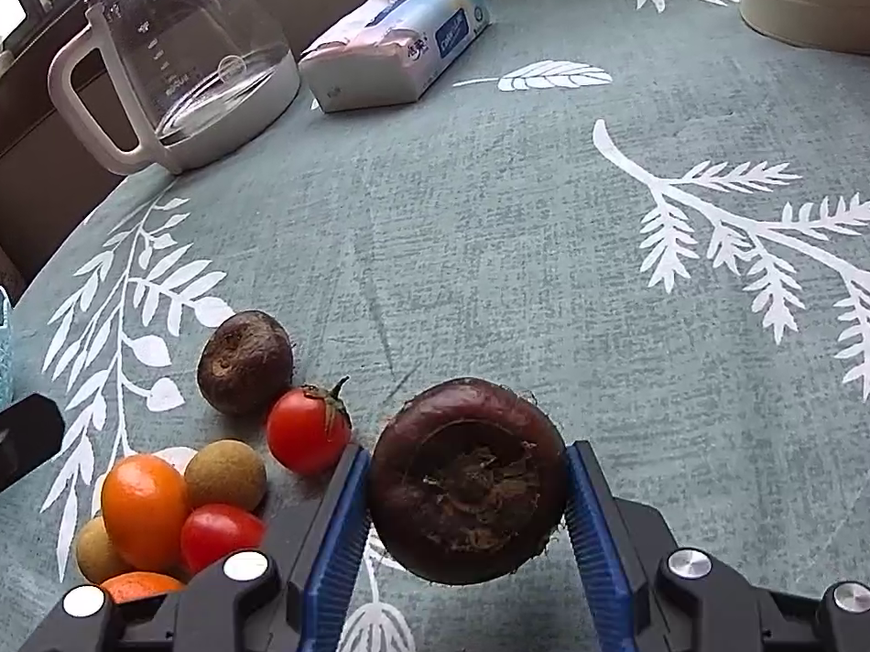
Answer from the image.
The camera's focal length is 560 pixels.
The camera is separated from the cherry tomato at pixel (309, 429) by 16.7cm.
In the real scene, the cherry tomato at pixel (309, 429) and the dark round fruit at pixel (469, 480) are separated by 7.9cm, point to point.
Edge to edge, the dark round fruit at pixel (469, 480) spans 4.0cm.
